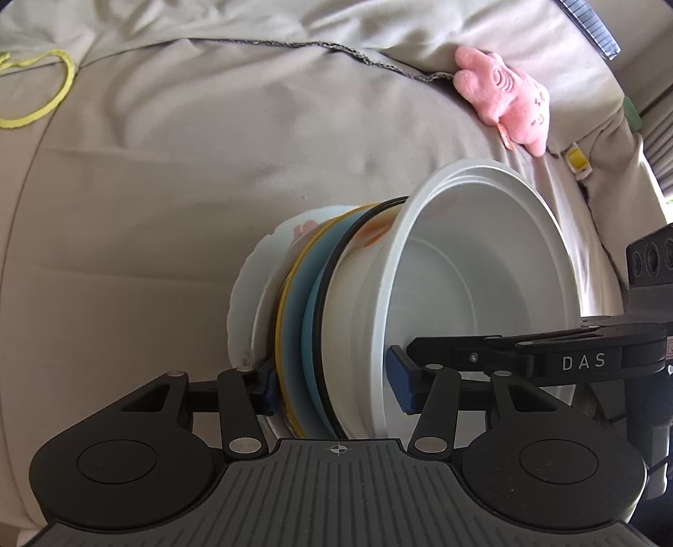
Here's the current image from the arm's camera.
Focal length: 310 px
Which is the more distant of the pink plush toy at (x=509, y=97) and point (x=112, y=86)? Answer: The pink plush toy at (x=509, y=97).
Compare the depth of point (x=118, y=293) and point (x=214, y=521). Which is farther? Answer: Point (x=118, y=293).
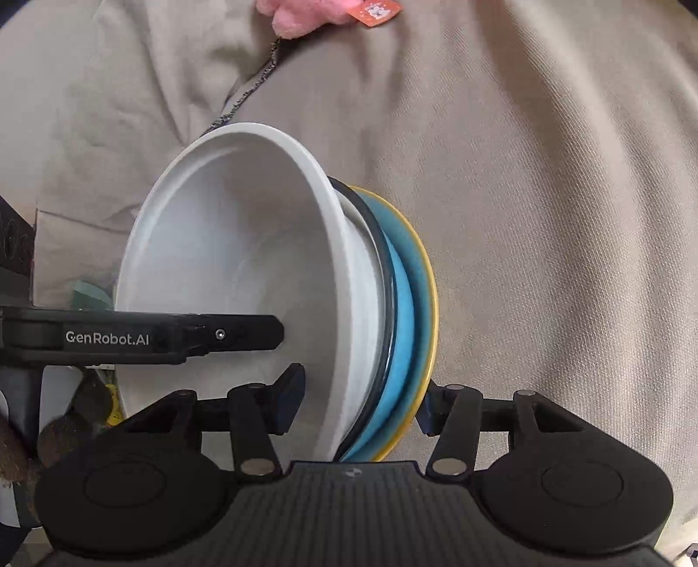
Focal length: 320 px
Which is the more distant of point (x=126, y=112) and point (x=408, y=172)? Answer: Point (x=126, y=112).
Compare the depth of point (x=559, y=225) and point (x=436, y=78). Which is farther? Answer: Point (x=436, y=78).
